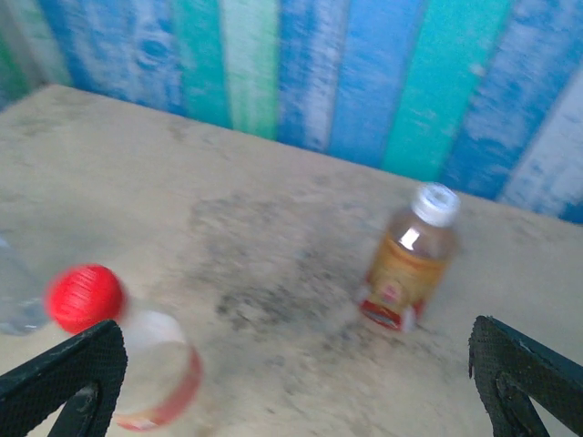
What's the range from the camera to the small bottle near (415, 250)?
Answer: 30.3cm.
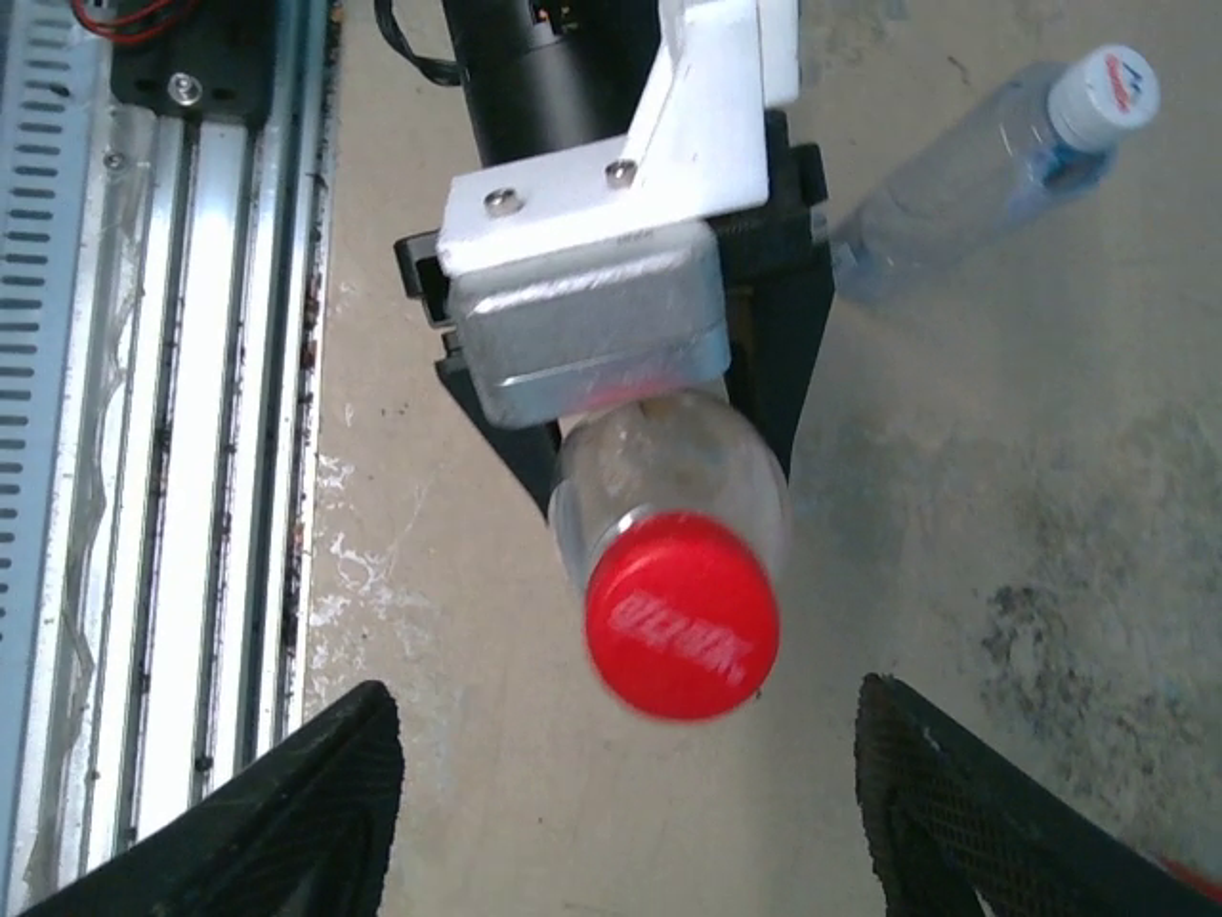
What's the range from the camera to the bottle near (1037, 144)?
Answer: 28.1cm.
